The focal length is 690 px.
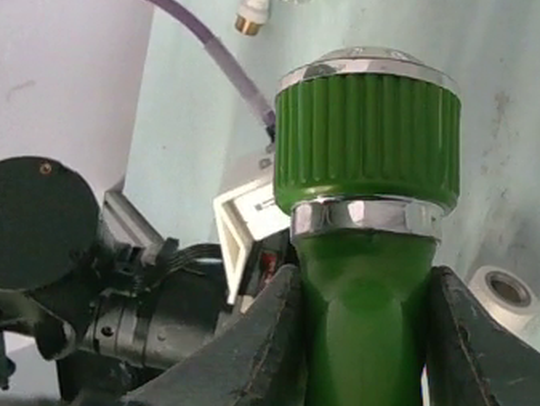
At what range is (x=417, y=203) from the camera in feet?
0.405

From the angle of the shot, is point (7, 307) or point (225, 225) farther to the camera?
point (225, 225)

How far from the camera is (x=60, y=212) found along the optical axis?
0.283 m

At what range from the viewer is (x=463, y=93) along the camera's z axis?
0.406 metres

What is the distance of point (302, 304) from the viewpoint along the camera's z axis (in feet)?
0.399

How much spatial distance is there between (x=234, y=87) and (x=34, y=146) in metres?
0.309

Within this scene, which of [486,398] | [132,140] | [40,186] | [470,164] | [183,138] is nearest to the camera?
[486,398]

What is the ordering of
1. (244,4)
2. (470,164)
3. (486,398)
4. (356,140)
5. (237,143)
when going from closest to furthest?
(486,398), (356,140), (470,164), (244,4), (237,143)

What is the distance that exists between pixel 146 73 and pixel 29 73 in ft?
0.403

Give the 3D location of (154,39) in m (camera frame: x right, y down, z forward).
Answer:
(-0.123, -0.179, 0.779)

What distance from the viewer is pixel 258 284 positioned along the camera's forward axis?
0.315m

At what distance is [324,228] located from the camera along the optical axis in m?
0.124

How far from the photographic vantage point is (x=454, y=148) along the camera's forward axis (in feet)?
0.422

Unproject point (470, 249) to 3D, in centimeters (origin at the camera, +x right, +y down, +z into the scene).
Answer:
(12.1, 2.8, 40.3)

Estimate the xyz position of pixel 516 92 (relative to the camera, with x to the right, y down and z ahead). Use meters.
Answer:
(0.139, -0.062, 0.373)

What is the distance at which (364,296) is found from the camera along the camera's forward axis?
11.9 cm

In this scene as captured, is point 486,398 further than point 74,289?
No

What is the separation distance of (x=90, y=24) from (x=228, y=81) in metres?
0.242

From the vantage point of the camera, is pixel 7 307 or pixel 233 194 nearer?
pixel 7 307

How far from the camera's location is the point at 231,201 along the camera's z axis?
32.2cm

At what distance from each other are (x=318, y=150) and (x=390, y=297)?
3.0 cm

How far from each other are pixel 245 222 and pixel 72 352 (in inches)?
4.04

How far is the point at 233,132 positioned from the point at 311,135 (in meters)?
0.513
